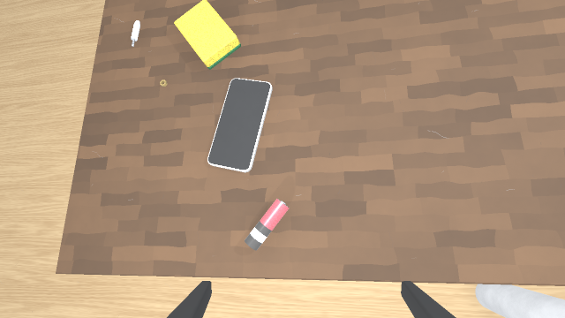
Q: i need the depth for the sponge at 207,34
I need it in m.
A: 0.470
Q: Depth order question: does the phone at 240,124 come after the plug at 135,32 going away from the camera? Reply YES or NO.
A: NO
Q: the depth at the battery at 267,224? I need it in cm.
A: 38.1
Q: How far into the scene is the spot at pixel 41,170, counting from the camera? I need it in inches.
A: 53.5
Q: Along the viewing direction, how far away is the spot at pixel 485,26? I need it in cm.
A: 41.5
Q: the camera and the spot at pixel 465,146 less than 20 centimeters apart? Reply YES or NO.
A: NO
